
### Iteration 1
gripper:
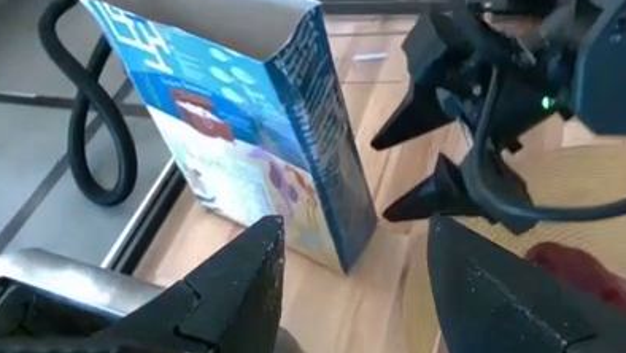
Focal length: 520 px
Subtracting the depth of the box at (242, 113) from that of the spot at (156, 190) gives 23.5 centimetres.
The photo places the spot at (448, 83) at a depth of 32.9 centimetres.
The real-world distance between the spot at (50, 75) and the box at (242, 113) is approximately 277.9 centimetres.
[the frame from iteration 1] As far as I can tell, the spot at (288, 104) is 32.8 centimetres from the camera.

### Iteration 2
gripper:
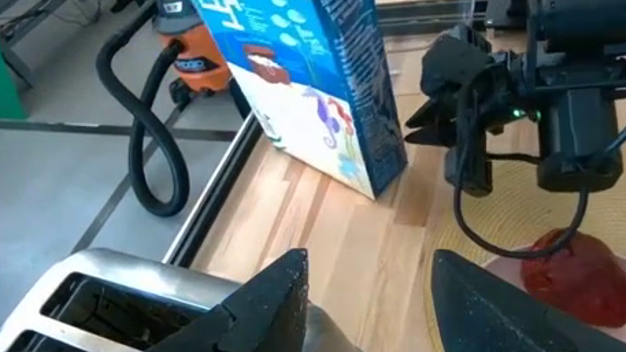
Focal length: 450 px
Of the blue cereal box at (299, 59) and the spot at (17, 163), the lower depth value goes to the blue cereal box at (299, 59).
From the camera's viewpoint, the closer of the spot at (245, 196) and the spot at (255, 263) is the spot at (255, 263).
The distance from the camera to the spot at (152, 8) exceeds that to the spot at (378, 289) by 179.9 centimetres.

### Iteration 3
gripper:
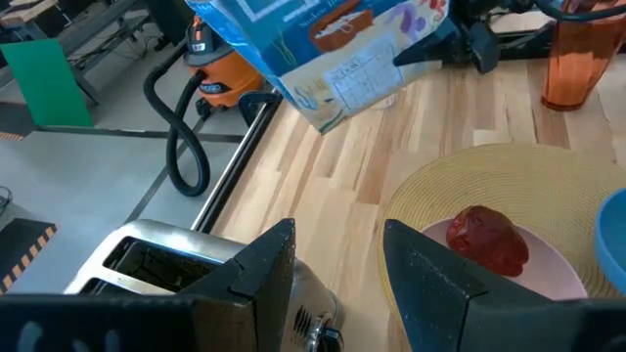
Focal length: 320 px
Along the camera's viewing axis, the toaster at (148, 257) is 35.0 centimetres out.
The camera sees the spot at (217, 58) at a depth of 206.4 centimetres.
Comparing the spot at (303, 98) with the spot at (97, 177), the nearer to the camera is the spot at (303, 98).
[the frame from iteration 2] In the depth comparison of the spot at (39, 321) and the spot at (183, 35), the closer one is the spot at (39, 321).

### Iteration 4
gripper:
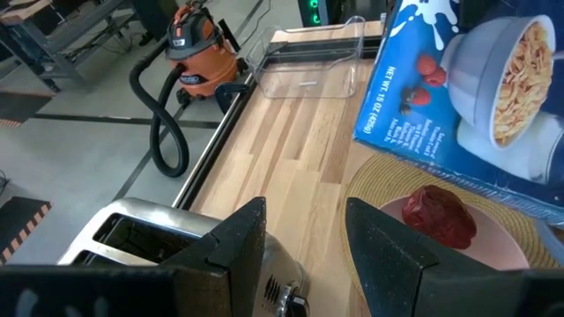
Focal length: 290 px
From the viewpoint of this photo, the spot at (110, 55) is 378.3 centimetres away.
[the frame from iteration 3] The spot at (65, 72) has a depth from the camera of 266.3 centimetres.
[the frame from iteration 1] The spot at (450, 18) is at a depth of 33.7 centimetres.
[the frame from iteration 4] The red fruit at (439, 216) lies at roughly 34.9 centimetres from the camera.
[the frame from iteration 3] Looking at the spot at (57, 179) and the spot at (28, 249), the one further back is the spot at (57, 179).
